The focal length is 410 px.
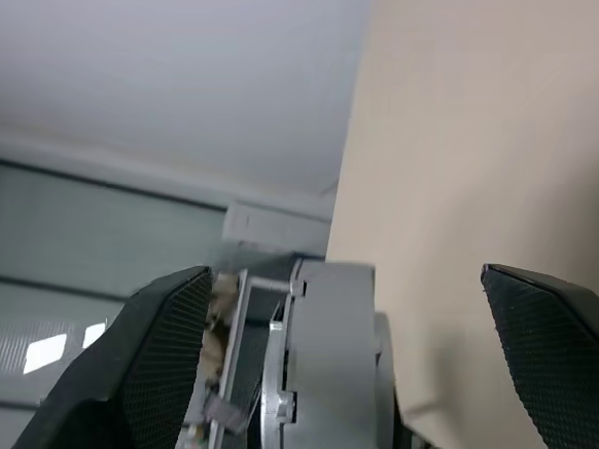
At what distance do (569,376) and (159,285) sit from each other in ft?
0.249

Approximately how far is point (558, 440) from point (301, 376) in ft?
0.191

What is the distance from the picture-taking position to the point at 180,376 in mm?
77

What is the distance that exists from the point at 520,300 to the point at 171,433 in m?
0.073

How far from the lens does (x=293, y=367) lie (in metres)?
0.108

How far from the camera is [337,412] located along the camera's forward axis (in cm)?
10.4

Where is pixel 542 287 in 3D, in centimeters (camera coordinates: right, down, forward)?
(4.7, 1.2, 7.7)

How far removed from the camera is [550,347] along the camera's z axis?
2.88 inches

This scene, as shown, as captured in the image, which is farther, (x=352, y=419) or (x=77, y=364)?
(x=352, y=419)

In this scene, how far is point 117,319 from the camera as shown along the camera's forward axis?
0.225 feet

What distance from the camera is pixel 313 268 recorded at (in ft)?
0.427

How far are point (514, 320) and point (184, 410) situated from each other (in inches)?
2.78

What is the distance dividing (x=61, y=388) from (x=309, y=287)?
0.254 ft

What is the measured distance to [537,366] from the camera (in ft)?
0.253

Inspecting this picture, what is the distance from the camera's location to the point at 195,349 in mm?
87

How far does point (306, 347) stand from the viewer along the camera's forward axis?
0.363ft

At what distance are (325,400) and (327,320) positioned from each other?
0.022m

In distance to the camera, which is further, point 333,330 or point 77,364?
point 333,330

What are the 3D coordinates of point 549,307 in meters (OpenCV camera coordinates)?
(0.046, 0.015, 0.074)

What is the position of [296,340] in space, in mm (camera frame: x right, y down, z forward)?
(-1, 32, 112)
